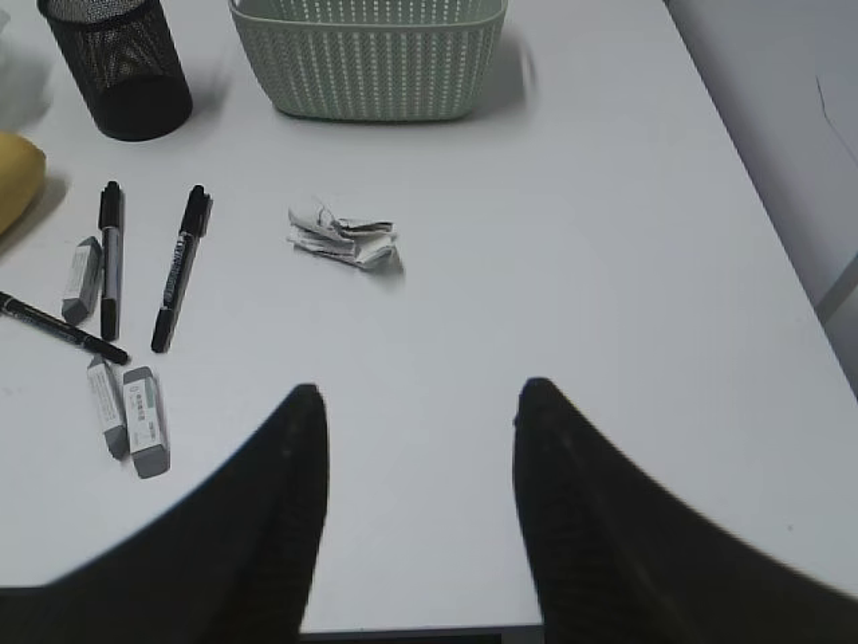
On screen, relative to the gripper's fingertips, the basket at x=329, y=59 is higher.
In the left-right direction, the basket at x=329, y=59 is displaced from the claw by 59 millimeters to the left.
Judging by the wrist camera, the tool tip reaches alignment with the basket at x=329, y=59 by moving up.
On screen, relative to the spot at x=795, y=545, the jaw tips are higher.
